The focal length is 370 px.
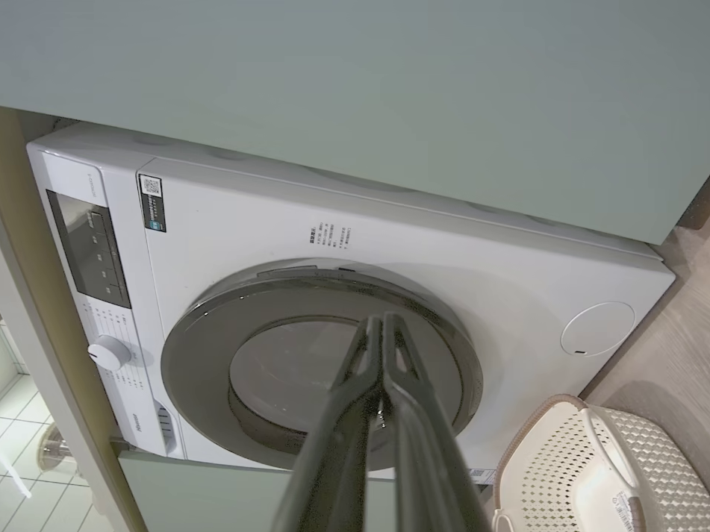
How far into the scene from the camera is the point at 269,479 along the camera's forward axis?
2.472ft

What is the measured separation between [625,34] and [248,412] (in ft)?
2.377

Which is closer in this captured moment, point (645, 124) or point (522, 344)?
point (645, 124)

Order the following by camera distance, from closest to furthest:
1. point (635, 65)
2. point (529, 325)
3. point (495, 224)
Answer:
point (635, 65) < point (495, 224) < point (529, 325)

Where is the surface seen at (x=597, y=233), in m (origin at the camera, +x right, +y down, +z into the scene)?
(0.334, -0.045, 0.475)

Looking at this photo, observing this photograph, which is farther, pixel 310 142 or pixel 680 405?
pixel 680 405

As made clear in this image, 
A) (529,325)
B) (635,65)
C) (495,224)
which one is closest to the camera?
(635,65)

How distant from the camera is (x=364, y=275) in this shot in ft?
1.476

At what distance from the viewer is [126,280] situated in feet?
1.644

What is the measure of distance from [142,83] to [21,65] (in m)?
0.121

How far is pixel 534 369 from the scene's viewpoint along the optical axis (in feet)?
1.858

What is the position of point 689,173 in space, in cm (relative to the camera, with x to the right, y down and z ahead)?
(39.0, -10.9, 38.7)

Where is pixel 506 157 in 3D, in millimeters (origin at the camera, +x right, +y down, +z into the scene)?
(164, -117, 382)

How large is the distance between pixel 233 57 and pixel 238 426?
558mm

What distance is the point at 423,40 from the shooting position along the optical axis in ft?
1.066

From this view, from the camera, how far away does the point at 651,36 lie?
1.036 feet

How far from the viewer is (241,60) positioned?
1.119 feet

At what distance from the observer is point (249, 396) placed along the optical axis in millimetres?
626

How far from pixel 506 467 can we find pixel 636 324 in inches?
12.66

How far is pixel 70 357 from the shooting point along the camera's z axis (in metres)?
0.570

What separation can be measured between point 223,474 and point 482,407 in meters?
0.532

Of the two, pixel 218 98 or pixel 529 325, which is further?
pixel 529 325

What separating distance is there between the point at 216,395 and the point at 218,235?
30.0cm
